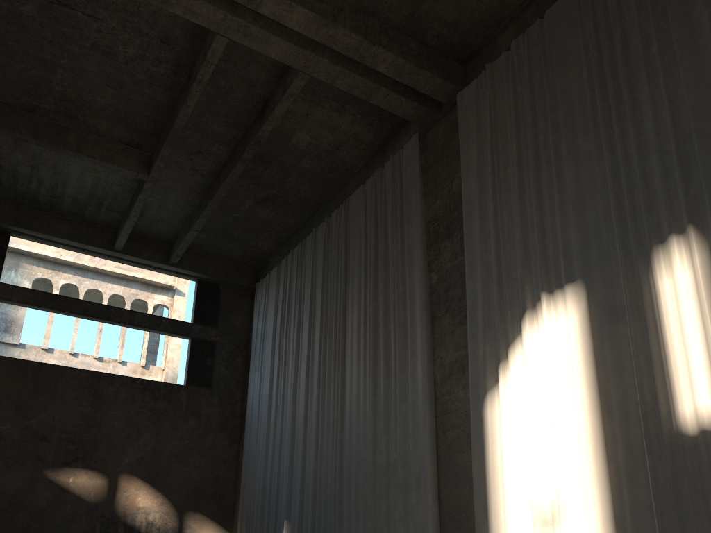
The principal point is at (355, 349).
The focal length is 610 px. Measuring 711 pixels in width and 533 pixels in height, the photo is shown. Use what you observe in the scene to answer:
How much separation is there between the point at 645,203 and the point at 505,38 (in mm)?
4603

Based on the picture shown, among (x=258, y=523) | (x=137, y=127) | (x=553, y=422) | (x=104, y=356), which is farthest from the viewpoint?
(x=104, y=356)

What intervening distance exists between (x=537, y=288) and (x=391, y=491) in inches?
159

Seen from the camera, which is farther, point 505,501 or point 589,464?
point 505,501

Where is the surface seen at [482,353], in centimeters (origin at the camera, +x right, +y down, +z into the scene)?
(176, 6, 844)

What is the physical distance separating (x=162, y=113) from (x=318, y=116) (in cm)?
301

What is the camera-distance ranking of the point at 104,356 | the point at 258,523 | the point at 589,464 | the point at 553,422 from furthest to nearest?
the point at 104,356 > the point at 258,523 > the point at 553,422 > the point at 589,464

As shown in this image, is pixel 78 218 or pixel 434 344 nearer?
pixel 434 344

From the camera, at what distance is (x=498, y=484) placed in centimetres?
782

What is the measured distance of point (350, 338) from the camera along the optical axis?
1189 centimetres

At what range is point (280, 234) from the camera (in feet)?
52.5

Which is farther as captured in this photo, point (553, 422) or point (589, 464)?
point (553, 422)

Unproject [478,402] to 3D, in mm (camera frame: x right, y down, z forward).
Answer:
(1692, 740, 8377)

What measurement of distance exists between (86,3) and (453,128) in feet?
20.3

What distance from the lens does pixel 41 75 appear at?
1095cm

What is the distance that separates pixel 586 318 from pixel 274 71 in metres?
7.15

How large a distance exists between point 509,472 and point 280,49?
23.8 ft

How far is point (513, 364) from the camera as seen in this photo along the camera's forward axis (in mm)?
7909

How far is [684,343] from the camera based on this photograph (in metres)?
5.98

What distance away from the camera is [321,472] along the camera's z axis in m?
11.9

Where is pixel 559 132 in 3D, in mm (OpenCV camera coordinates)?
(2684, -2847, 8036)

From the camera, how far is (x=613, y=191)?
7.01 m

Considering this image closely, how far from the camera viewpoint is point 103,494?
14.4 metres
